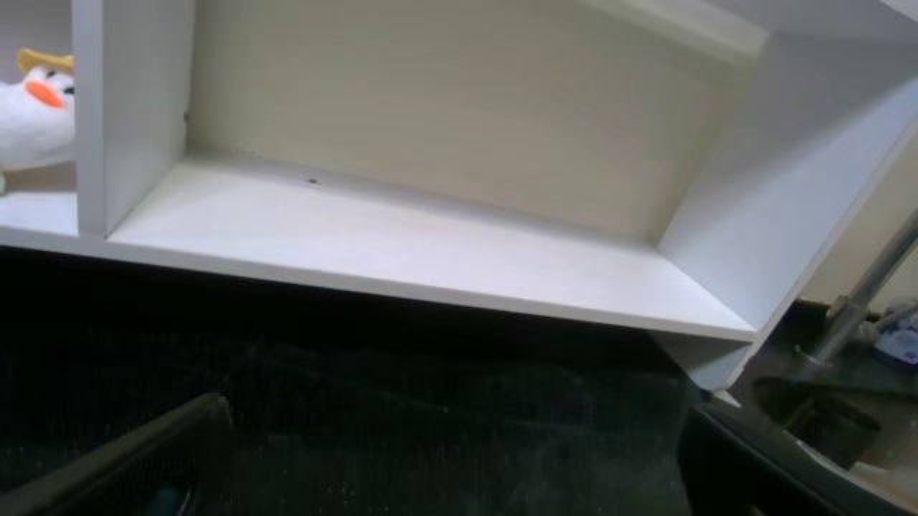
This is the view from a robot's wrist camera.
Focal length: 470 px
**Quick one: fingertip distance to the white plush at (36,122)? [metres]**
0.301

